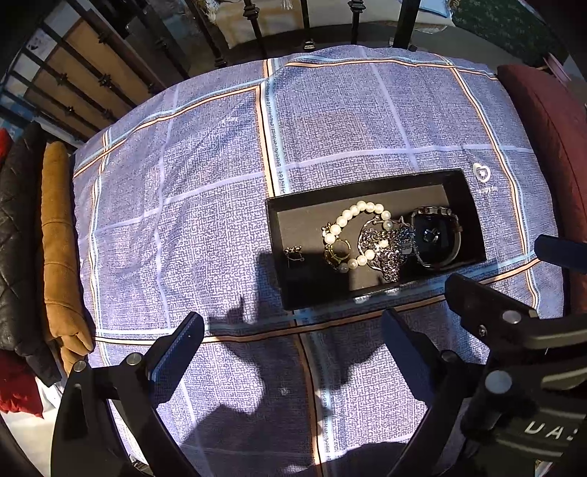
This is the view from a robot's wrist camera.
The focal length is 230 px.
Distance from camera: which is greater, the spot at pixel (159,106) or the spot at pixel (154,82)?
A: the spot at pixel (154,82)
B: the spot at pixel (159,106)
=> A
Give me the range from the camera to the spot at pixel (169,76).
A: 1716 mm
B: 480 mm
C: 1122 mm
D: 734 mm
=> B
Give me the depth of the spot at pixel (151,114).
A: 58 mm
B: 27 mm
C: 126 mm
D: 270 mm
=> D
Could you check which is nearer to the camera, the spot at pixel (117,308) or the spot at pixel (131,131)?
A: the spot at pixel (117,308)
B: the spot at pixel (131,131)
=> A
